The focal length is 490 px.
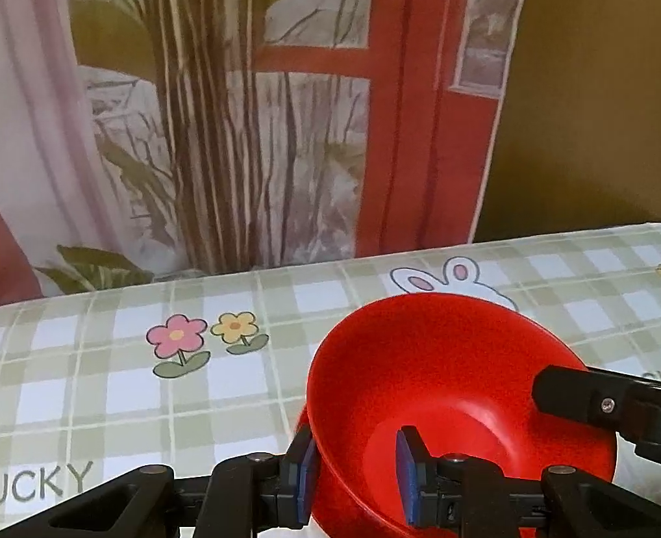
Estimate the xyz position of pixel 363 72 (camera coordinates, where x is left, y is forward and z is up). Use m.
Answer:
(-0.021, 0.298, 0.130)

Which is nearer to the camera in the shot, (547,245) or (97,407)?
(97,407)

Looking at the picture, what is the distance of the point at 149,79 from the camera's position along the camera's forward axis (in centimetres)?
26.9

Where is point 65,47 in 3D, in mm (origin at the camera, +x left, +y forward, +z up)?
(158, 235, 135)

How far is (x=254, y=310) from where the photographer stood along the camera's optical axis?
12.54 inches

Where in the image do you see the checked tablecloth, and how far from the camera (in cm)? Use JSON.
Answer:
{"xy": [38, 388], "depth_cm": 25.9}

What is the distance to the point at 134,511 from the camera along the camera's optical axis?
72 mm

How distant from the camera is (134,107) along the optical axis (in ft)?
0.915

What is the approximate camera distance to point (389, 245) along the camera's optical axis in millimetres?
404

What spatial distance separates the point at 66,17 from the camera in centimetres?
22.2

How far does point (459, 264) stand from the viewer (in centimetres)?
36.5

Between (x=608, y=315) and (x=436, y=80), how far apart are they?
21.4cm

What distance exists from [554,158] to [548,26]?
124 millimetres

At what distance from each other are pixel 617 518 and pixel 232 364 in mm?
243

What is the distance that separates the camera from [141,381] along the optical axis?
26.9cm

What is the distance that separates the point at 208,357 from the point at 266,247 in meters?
0.125

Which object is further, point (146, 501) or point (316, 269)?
point (316, 269)

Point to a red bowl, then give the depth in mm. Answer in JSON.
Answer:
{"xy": [448, 394], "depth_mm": 199}

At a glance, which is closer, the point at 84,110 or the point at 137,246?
the point at 84,110
